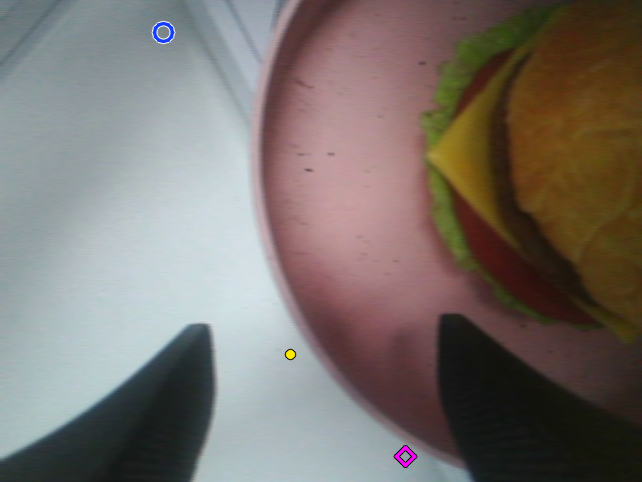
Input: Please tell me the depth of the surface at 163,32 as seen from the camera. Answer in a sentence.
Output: Judging by eye, the surface at 163,32 is 22.5 cm from the camera.
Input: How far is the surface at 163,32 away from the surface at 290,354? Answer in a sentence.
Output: The Euclidean distance from the surface at 163,32 to the surface at 290,354 measures 15.4 cm.
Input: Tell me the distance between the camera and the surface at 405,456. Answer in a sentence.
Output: The depth of the surface at 405,456 is 23.2 cm.
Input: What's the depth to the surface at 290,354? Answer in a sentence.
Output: The estimated depth of the surface at 290,354 from the camera is 22.4 cm.
